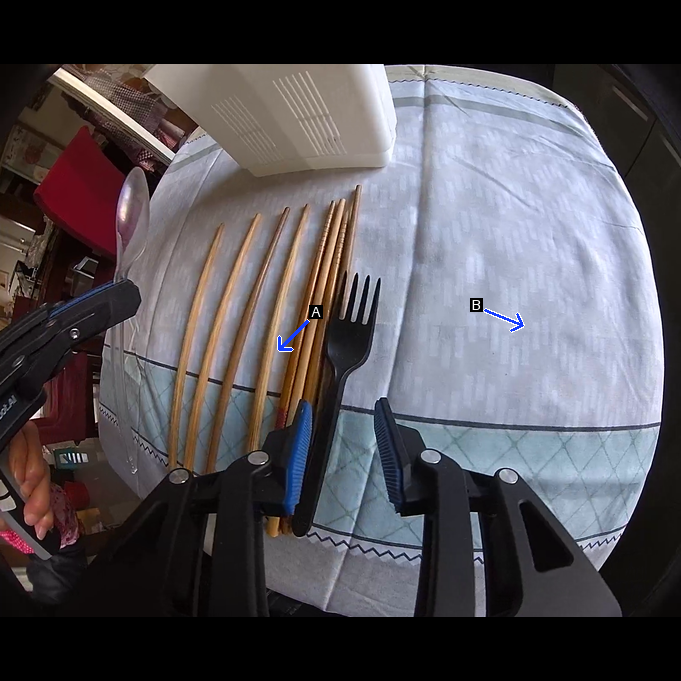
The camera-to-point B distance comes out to 4.9 inches.
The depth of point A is 6.5 inches.
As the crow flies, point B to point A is 5.9 inches.
